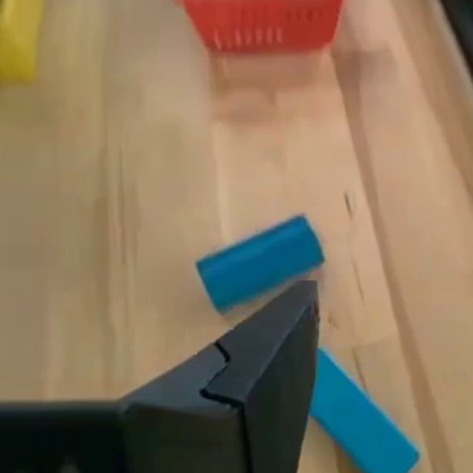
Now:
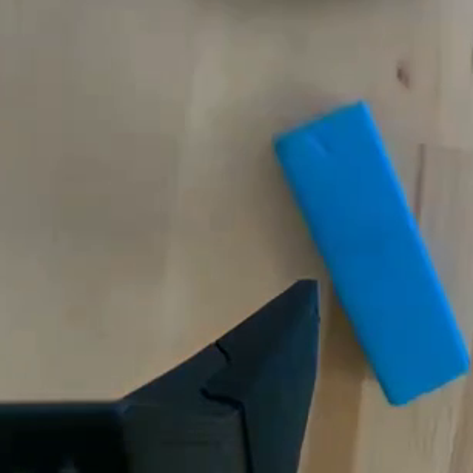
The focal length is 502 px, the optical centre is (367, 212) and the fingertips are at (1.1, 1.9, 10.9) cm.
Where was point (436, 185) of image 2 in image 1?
[368, 367]
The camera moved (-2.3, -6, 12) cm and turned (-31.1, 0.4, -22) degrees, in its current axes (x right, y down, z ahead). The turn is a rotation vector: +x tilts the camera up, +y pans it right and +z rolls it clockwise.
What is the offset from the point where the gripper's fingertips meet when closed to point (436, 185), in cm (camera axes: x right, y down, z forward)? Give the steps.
Match in image 1: (368, 367)
Lens distortion: small
With the camera's turn undone = (368, 367) rotated by (31.1, -0.4, 22) degrees = (360, 83)
Shift in y = 83 − 185 = -102 px
Pixels from centre = 83 − 212 = -129 px
Depth = (focal length × move down − pixels from centre × move ahead) / shift = (502 × (-6) − (-129) × 12) / (-102) = (-3012 − (-1548)) / (-102) = -1464 / (-102) = 14.4 cm
Right of the camera = (x − centre x) × depth / focal length = (436 − 367) × 14.4 / 502 = 2.0 cm
Down from the camera = (y − centre y) × depth / focal length = (185 − 212) × 14.4 / 502 = -0.8 cm
Offset = (right, down, depth) − fingertips = (2.0, -0.8, 14.4) − (1.1, 1.9, 10.9) = (0.9, -2.7, 3.5) cm
Would the fingertips close on that exact spot? no
